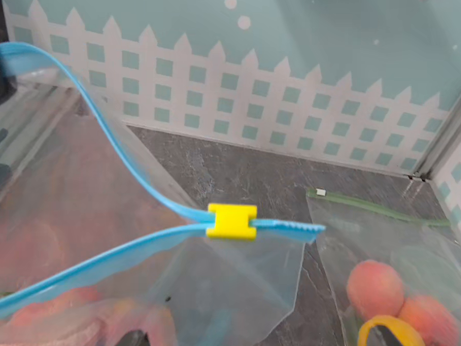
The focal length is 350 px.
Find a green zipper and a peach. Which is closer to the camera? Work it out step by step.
Green zipper: pixel (342, 199), depth ≈ 58.9 cm
Peach: pixel (373, 287), depth ≈ 43.4 cm
Depths: 43.4 < 58.9
Closer: peach
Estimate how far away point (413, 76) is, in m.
0.63
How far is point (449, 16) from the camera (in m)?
0.57
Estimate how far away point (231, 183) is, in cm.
58.0
